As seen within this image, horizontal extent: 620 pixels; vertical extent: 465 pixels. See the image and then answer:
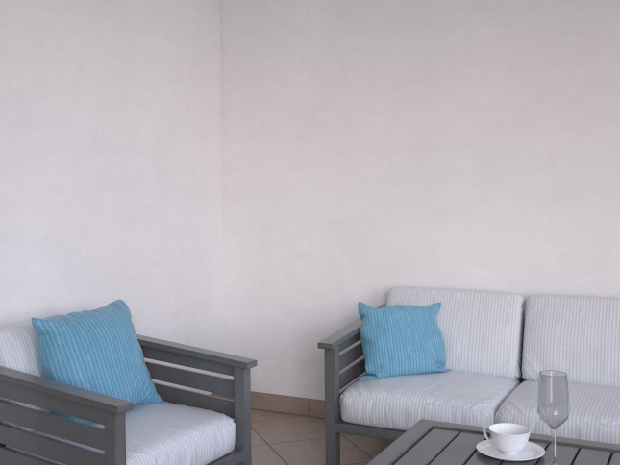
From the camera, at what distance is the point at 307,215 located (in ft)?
15.4

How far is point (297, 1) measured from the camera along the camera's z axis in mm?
4613

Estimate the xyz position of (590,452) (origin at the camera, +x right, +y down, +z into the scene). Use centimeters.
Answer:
(86, 67, 270)

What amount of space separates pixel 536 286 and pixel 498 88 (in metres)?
0.98

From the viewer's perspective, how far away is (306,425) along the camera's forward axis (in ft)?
15.1

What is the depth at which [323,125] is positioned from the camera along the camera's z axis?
460cm

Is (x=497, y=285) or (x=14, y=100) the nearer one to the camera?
(x=14, y=100)

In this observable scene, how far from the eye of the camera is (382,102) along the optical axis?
14.6 ft

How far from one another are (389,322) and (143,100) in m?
1.62

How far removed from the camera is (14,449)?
3.09 metres

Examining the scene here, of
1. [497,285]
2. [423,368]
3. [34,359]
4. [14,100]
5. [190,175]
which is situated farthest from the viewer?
[190,175]

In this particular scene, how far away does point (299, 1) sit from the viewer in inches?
181

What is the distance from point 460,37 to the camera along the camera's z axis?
4.25 meters

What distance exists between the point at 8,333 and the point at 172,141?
62.2 inches

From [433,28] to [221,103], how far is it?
130 centimetres

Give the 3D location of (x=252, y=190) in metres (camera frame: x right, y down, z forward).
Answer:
(-0.33, -0.24, 4.82)

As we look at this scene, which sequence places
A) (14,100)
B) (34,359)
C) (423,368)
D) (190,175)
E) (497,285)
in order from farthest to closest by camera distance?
(190,175) → (497,285) → (423,368) → (14,100) → (34,359)

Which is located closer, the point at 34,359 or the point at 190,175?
the point at 34,359

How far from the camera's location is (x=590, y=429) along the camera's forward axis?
333cm

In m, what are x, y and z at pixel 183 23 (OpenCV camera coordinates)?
(-0.68, -1.12, 4.49)

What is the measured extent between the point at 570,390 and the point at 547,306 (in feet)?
1.46

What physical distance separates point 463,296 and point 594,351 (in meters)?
0.63

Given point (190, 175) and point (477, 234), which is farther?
point (190, 175)
